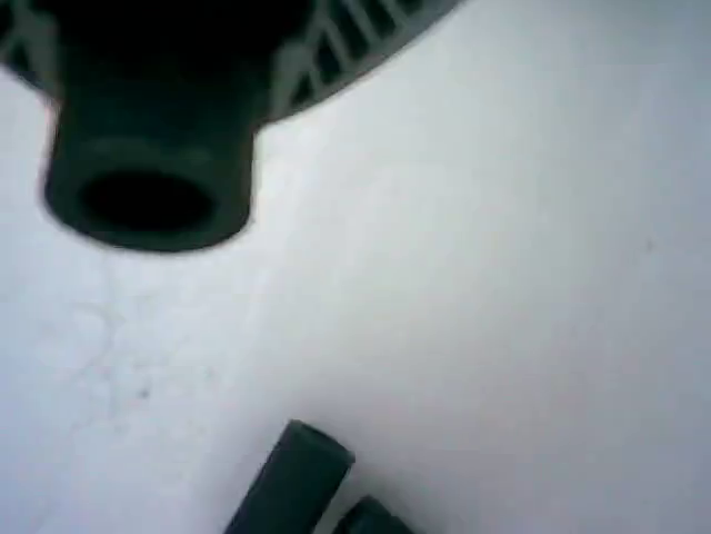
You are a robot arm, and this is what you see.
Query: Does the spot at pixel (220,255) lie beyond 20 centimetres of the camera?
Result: Yes.
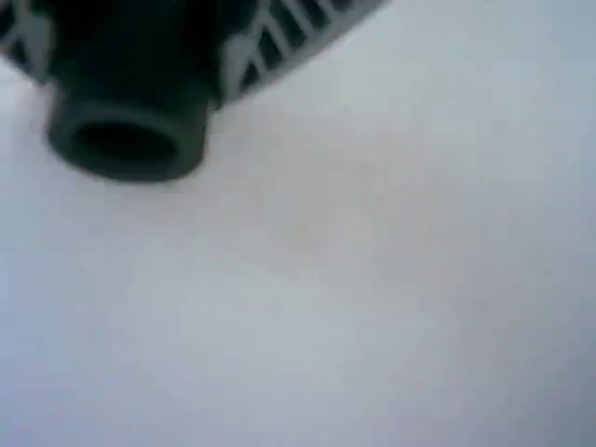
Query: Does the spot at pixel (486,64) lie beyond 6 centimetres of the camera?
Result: Yes.
